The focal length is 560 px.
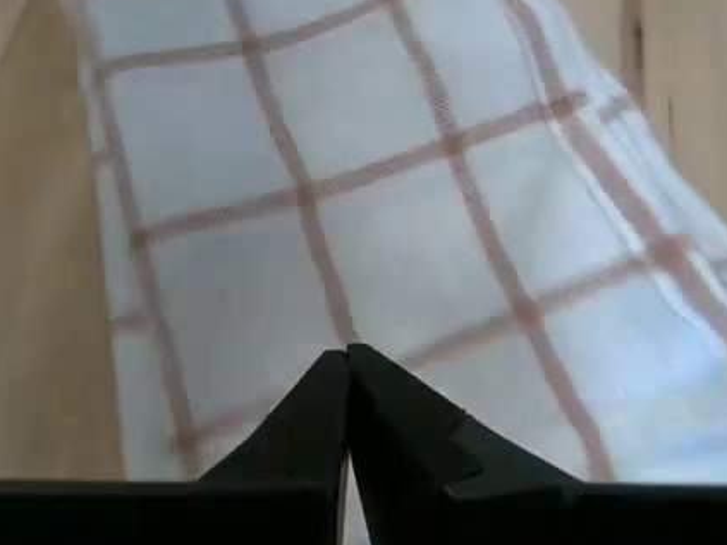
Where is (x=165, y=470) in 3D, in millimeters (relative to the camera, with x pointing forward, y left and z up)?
(172, 63, -63)

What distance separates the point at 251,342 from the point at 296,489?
0.521 feet

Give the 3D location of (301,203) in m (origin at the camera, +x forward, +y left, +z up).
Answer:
(0.208, 0.024, 0.026)

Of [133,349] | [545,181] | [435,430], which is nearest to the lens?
[435,430]

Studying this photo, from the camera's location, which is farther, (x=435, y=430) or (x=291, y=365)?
(x=291, y=365)

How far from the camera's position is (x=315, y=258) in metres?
0.202

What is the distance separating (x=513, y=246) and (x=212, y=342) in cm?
11.4

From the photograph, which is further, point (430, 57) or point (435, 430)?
point (430, 57)

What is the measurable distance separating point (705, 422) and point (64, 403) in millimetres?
214

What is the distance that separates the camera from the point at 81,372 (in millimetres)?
178

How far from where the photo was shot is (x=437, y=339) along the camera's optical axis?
0.645 feet

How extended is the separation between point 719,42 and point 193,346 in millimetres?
257

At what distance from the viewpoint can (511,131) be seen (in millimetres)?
228

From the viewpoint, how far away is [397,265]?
0.205 meters

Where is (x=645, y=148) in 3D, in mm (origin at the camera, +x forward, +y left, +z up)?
(233, -111, 49)

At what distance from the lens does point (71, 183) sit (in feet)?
0.656

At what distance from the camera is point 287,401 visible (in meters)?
0.077

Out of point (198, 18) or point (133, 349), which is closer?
point (133, 349)

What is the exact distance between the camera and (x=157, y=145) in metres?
0.209

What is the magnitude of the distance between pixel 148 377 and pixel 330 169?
0.102m

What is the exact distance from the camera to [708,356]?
8.08 inches

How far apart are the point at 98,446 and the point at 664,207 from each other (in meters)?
0.221

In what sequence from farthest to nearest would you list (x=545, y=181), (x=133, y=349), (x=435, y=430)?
(x=545, y=181), (x=133, y=349), (x=435, y=430)
